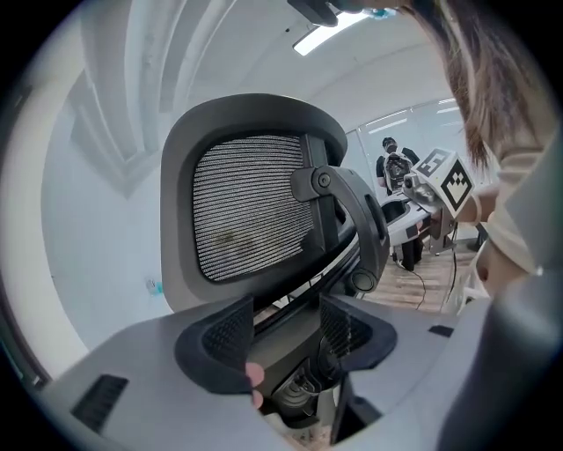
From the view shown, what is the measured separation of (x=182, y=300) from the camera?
8.8cm

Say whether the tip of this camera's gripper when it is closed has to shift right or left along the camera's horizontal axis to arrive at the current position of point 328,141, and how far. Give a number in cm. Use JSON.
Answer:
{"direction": "right", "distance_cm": 4.7}

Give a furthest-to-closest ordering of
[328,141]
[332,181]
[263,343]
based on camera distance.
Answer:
1. [328,141]
2. [332,181]
3. [263,343]

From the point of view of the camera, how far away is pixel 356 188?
0.337 ft

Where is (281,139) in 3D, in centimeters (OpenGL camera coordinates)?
(-0.1, 8.0, -10.9)

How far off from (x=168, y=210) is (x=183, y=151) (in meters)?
0.057

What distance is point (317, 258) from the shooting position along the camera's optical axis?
13.3 cm

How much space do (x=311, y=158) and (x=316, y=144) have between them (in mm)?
17

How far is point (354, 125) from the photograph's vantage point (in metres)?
1.988

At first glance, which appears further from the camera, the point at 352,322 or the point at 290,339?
the point at 290,339

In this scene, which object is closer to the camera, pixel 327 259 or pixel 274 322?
pixel 274 322

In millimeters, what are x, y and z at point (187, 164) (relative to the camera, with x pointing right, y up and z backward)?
(-90, 59, -104)

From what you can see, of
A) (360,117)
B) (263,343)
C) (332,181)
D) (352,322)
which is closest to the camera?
(352,322)

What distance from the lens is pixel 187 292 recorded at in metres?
0.088

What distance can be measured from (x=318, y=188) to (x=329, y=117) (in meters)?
0.099

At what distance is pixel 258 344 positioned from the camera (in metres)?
0.075

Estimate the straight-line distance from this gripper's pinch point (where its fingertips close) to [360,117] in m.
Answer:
2.975

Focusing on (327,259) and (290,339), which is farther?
(327,259)

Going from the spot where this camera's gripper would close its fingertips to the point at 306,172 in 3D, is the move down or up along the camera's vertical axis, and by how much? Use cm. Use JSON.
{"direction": "up", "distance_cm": 10.1}

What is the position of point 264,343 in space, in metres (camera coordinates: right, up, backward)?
(-0.013, -0.084, -0.077)

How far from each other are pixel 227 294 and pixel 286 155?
0.129m

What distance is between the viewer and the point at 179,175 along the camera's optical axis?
0.328 feet

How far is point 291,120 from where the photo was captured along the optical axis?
10.7 centimetres

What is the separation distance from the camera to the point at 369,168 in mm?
2133

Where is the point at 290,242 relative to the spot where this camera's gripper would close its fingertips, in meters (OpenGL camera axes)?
(0.000, 0.038, -0.016)

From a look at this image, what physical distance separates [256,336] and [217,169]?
14.5cm

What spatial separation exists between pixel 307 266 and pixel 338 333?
7.4 cm
